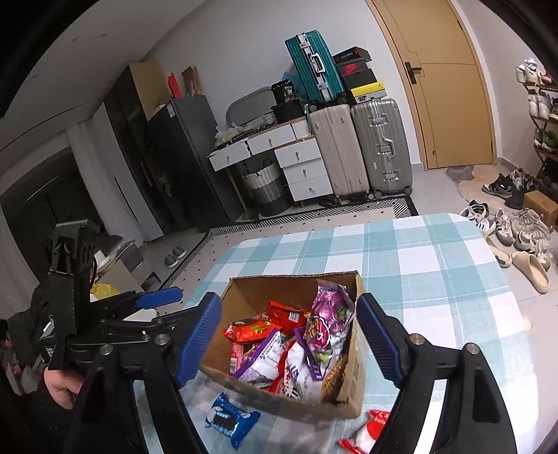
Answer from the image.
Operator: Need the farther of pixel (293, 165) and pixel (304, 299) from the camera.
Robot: pixel (293, 165)
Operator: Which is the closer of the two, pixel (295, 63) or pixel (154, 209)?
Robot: pixel (295, 63)
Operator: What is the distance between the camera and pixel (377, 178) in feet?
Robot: 4.8 ft
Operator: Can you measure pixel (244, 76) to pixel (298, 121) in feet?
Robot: 3.0 ft
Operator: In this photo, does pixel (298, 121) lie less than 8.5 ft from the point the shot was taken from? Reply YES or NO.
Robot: YES
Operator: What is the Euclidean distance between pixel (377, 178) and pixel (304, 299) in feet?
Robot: 4.7 ft
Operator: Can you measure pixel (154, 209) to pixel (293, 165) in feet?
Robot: 6.8 ft
